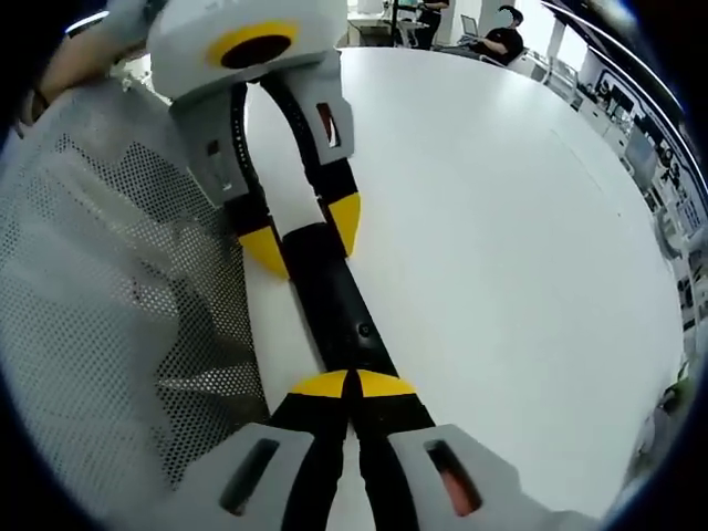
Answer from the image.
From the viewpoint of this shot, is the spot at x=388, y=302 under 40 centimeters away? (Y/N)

Y

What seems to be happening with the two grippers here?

Two yellow-tipped grippers are holding a long black object between them above a white table, as if handing it over.

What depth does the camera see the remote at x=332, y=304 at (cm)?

Seen from the camera, the remote at x=332, y=304 lies at a depth of 14.5 centimeters.

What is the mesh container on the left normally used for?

Holding or storing items

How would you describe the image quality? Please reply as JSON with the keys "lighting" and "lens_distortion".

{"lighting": "bright", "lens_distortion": "strong fisheye"}

